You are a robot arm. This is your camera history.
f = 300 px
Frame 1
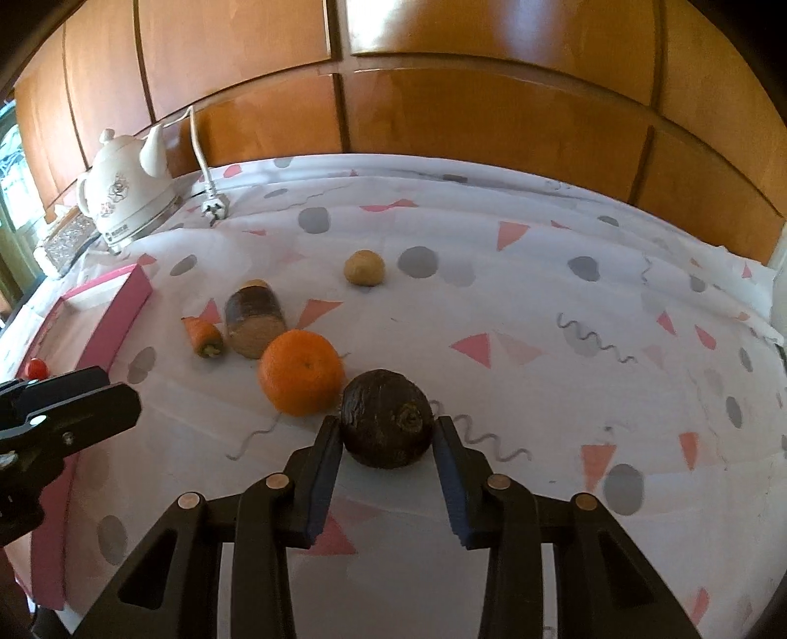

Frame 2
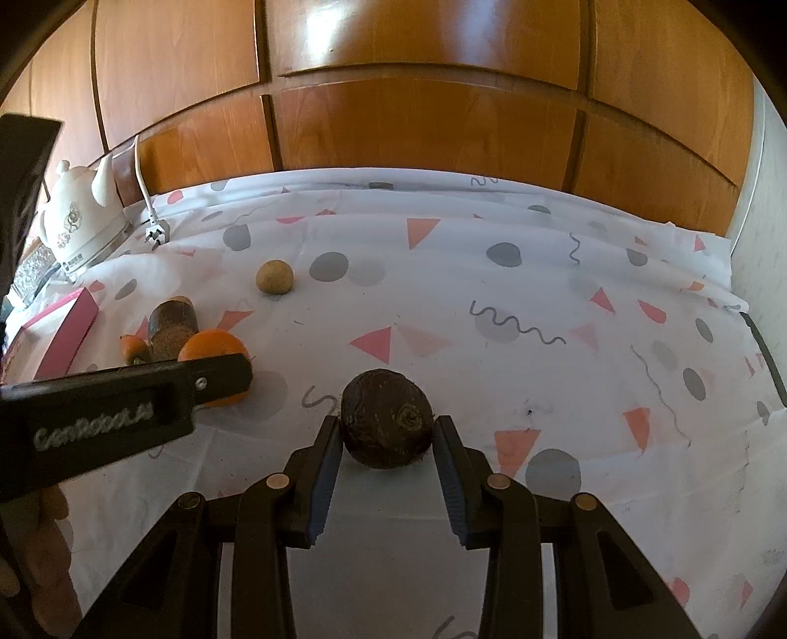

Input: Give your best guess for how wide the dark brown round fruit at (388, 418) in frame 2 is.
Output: 3.7 cm
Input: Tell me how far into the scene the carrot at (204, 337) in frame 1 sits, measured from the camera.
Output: 15.5 cm
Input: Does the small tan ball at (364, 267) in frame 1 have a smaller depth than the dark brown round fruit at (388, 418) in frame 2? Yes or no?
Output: No
